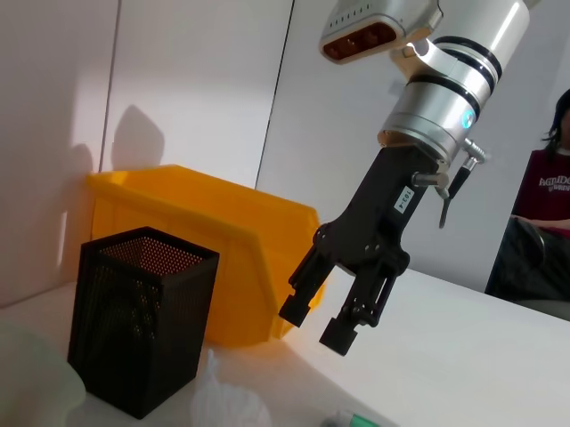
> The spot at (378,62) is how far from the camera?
82.6 centimeters
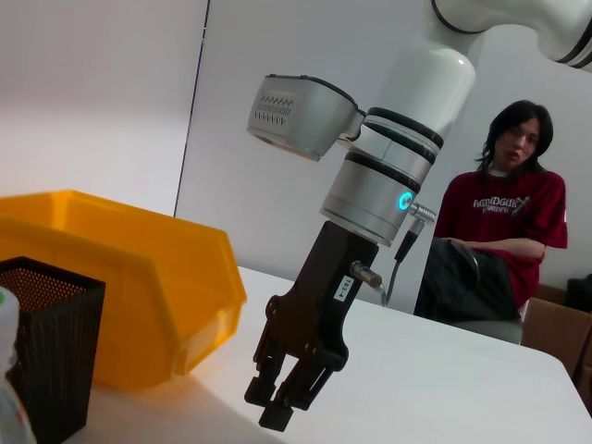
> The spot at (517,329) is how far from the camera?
205.6 centimeters
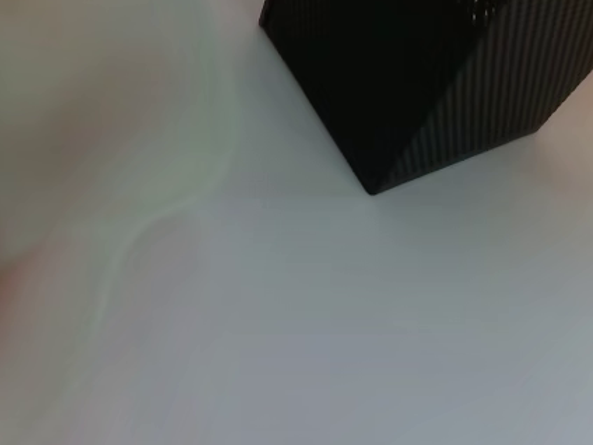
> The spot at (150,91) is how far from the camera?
24.1 centimeters
